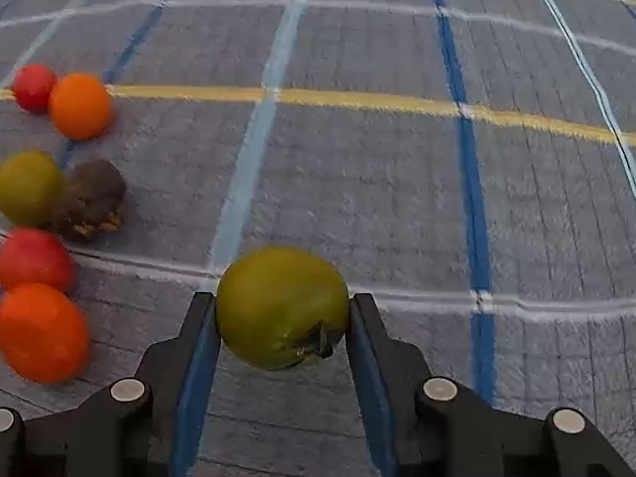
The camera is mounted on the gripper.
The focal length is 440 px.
[request] width of the green fruit at (x=282, y=305)?
(A) 18 mm (B) 10 mm (C) 34 mm
[reply] C
[request] Depth of the dark brown fruit at (x=89, y=199) from the viewer?
(A) 356 mm (B) 171 mm (C) 246 mm
[reply] B
[request] What's the camera's distance to the small red fruit at (x=34, y=87)?
(A) 906 mm (B) 235 mm (C) 462 mm
[reply] B
